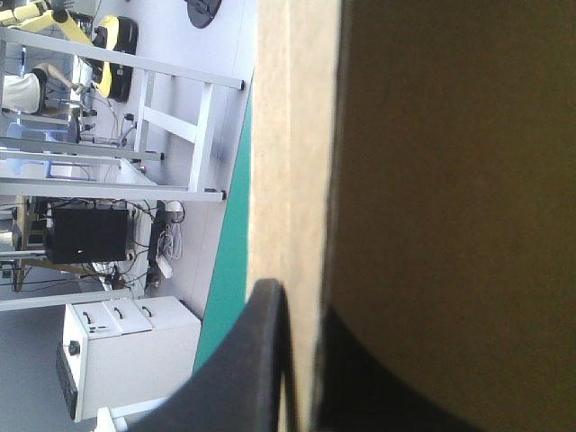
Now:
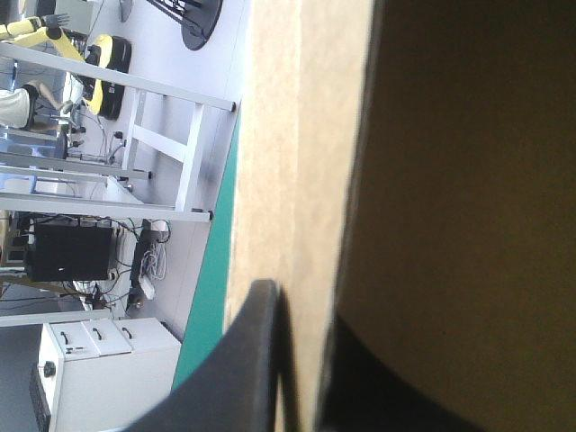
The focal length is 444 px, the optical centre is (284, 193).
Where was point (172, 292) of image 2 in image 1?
[189, 271]
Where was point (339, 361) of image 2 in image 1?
on the gripper
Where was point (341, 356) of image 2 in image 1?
on the gripper
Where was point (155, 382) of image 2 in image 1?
[176, 357]
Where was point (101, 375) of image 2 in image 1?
[124, 352]
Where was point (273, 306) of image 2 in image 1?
on the gripper
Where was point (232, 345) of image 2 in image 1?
on the gripper
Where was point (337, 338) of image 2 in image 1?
on the gripper
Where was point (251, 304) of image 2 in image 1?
on the gripper
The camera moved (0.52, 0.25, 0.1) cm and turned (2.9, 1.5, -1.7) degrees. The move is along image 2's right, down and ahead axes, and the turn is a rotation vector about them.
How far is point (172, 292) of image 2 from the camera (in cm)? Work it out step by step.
Same point in image 1: (189, 271)
Lens distortion: small
Without the rotation = (189, 271) rotated by (-2.9, -1.5, 1.7) degrees = (173, 292)
Shift in x = 173 - 172 = 1 px, too small to triangulate
Estimated depth ~ 212.9 cm
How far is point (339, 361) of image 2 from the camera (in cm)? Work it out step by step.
Same point in image 1: it moves with the camera, so can't triangulate
Estimated depth ~ 7.7 cm
